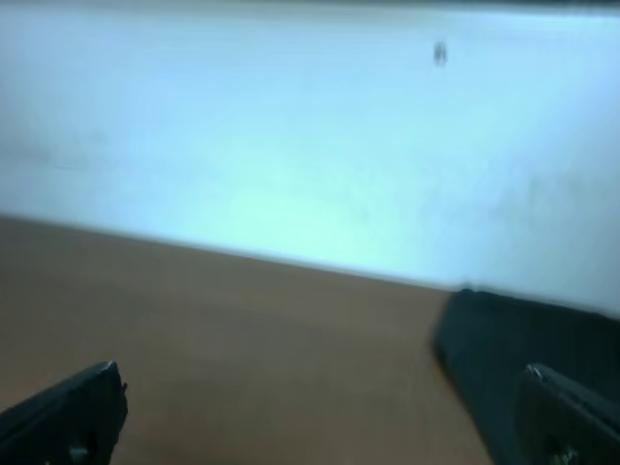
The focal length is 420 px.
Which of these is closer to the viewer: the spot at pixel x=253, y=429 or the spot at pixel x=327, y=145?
The spot at pixel x=253, y=429.

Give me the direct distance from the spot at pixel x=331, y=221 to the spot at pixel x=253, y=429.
Approx. 0.345 m.

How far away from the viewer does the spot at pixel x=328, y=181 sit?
Approx. 0.640 m.

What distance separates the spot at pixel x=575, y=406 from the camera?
Approx. 0.073 m.

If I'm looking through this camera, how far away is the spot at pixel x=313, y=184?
Approx. 0.646 m.

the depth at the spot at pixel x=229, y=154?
Approx. 0.658 m.

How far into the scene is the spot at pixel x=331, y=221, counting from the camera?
Approx. 0.664 m.

